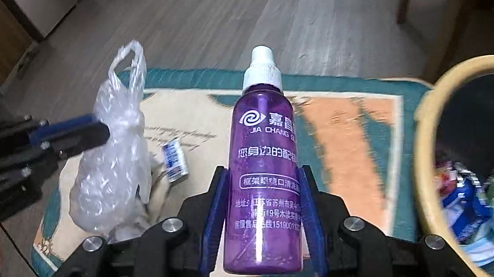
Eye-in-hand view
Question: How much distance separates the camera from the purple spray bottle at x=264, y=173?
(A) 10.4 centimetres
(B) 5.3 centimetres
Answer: A

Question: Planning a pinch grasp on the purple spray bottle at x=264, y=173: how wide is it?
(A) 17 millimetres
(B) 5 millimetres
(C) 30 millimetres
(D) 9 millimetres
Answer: C

